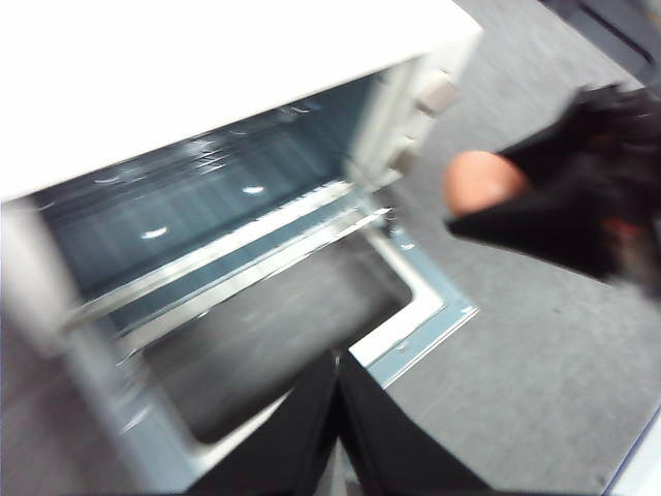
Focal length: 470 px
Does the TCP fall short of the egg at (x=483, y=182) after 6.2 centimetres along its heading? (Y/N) Y
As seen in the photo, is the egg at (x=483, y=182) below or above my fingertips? above
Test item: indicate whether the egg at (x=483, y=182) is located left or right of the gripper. right
